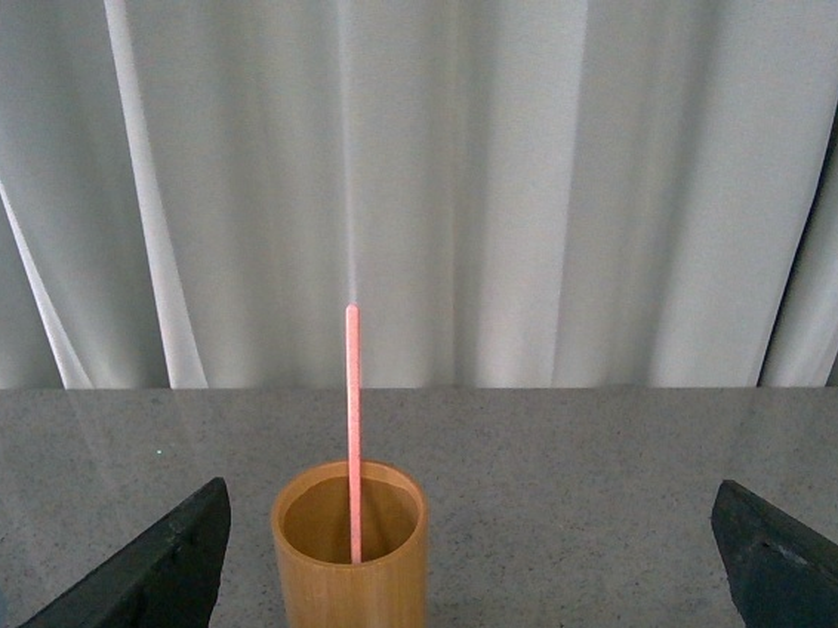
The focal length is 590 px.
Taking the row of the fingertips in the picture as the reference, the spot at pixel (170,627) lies below it.
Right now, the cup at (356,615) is 22cm from the gripper tips.
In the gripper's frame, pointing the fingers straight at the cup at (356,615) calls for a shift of 4cm left and 19cm down.
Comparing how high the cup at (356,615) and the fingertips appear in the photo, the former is lower.
